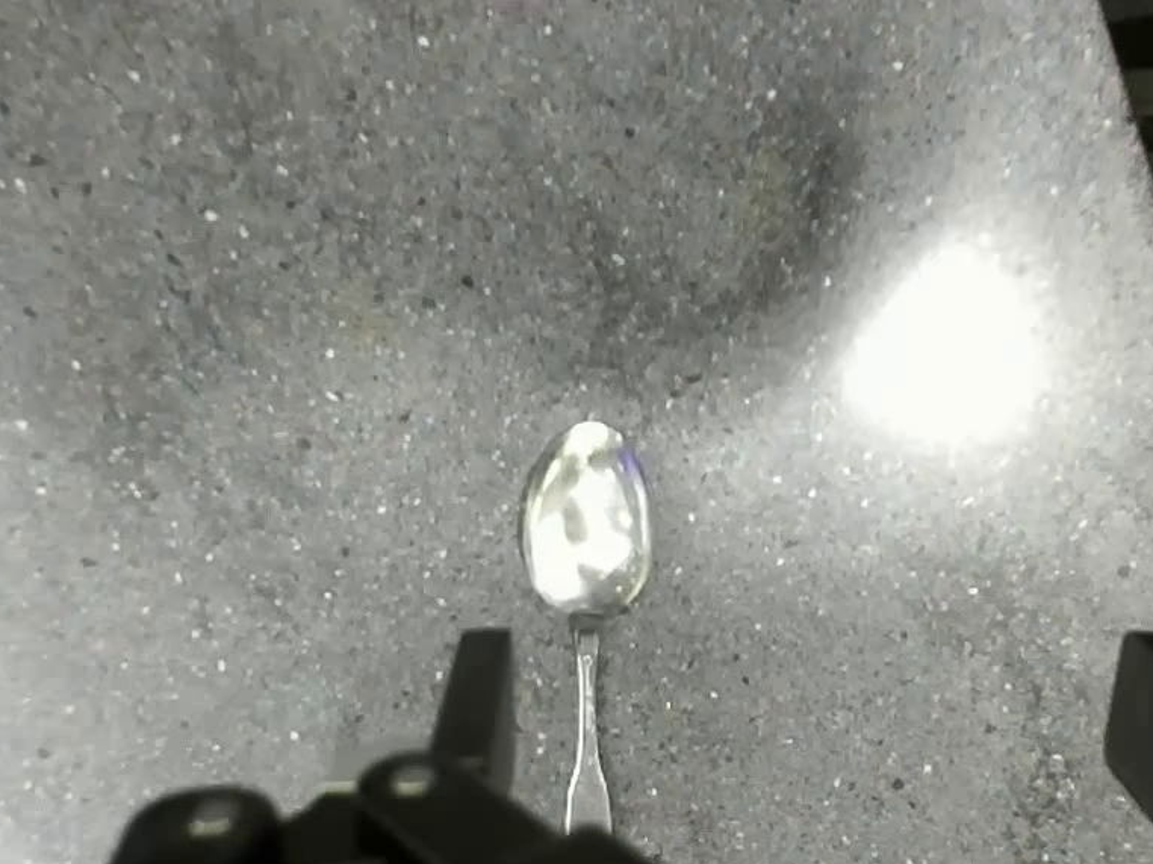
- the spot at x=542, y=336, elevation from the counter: 0.0 inches.
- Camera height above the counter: 12.2 inches.
